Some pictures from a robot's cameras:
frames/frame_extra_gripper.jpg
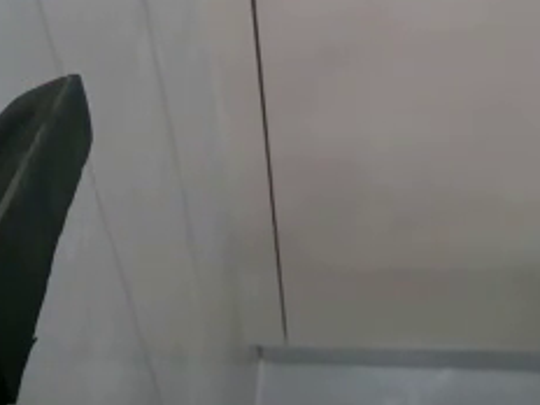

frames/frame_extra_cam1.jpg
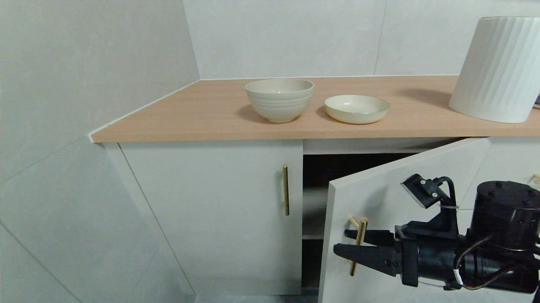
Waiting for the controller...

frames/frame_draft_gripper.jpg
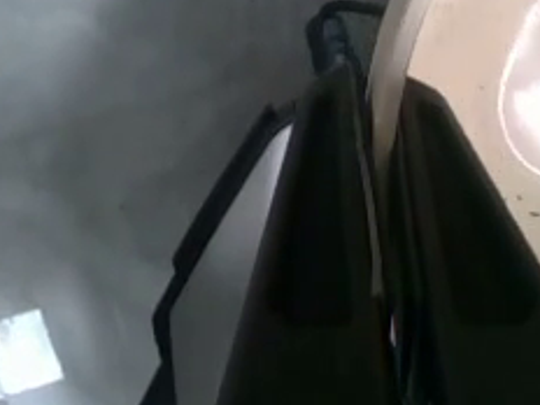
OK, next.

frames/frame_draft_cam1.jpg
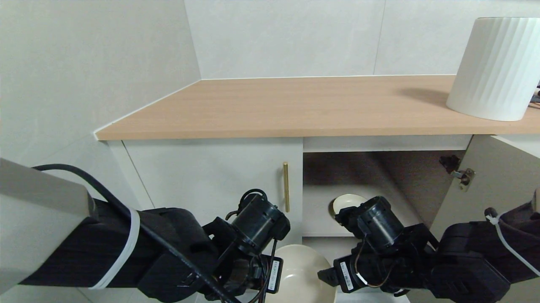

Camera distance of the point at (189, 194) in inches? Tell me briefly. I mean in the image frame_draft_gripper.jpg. Roughly 27.1 in.
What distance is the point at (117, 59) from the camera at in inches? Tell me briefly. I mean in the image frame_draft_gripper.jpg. Its depth is about 25.6 in.
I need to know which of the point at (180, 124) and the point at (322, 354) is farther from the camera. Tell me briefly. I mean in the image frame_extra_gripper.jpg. The farther one is the point at (322, 354).
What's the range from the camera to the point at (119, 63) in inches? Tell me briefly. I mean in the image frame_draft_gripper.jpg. I'd estimate 25.7 in.
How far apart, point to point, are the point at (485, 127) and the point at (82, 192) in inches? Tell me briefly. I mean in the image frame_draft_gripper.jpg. About 22.4 in apart.
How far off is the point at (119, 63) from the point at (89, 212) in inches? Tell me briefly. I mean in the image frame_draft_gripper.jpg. About 5.4 in apart.
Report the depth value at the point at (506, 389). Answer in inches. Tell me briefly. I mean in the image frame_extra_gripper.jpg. Looks like 31.9 in.
